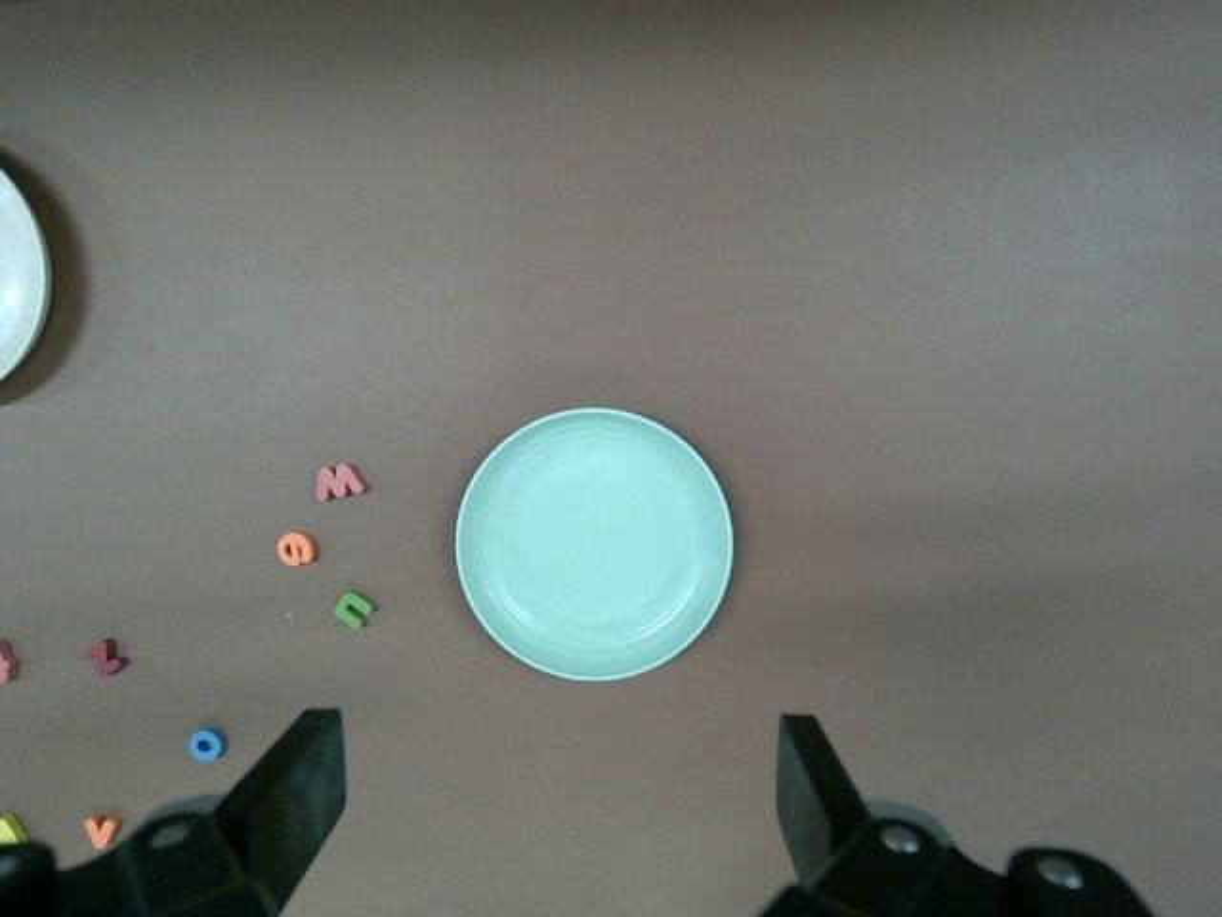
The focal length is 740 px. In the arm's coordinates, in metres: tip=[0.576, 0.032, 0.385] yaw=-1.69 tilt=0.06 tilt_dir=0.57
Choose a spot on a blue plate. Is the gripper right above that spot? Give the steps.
Blue plate: at (596, 535)
Spot straight below the gripper: (615, 505)
Offset right in the picture ≈ -0.014 m
Offset up in the picture ≈ -0.023 m
Picture right, in the arm's axes = (cos(yaw), sin(yaw)) = (cos(-1.69), sin(-1.69)) = (-0.119, -0.993)
Picture up, in the arm's axes = (-sin(yaw), cos(yaw)) = (0.993, -0.119)
Move = offset right × picture right + offset up × picture up = -0.014 × (-0.119, -0.993) + (-0.023) × (0.993, -0.119) = (-0.021, 0.017) m
Goal = tip + move = (0.576, 0.032) + (-0.021, 0.017) = (0.555, 0.049) m
Length of the move = √((-0.021)² + 0.017²) = 0.027 m
Lined up (within 0.02 m)? 0.027 ≥ 0.02, so no
